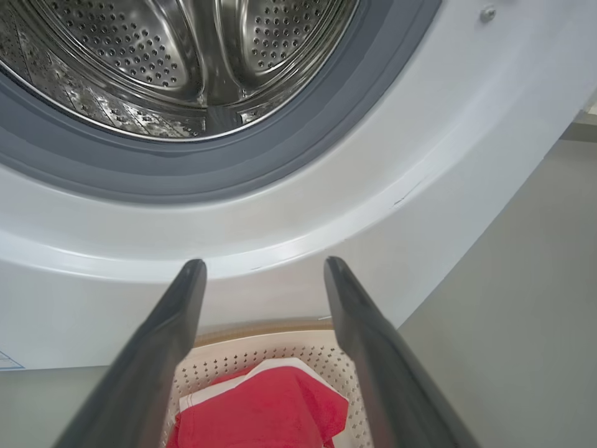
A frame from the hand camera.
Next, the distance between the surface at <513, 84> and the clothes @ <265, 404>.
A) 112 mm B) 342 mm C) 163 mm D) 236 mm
B)
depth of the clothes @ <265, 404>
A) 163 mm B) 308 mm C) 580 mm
B)
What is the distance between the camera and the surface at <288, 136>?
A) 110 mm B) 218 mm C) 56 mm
B)
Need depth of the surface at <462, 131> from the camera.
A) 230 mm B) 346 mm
A)
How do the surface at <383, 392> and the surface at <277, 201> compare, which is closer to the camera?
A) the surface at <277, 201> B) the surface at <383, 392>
B)
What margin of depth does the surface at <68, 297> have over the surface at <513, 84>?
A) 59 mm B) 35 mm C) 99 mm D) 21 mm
A)
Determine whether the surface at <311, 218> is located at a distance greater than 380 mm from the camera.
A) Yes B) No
B)
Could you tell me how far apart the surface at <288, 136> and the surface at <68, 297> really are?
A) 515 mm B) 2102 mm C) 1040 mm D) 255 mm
D)
